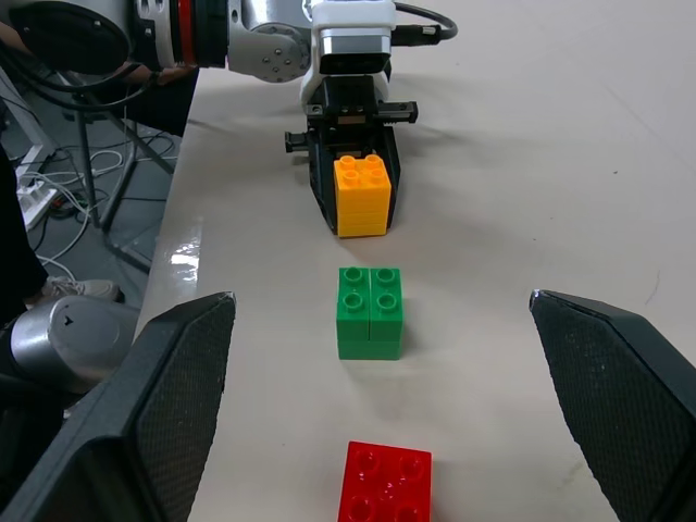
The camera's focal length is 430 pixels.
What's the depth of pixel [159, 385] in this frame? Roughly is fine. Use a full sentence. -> The z-distance from the camera to pixel [159, 385] is 62 mm.
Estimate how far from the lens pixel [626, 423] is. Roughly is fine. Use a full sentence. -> The range from the camera to pixel [626, 423] is 69 mm.
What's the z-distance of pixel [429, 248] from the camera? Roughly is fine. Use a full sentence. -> The distance from the camera to pixel [429, 248] is 275 mm.
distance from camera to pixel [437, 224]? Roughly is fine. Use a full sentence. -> The z-distance from the camera to pixel [437, 224] is 288 mm.
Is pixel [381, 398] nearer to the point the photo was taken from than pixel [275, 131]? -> Yes.
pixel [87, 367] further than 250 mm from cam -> Yes.
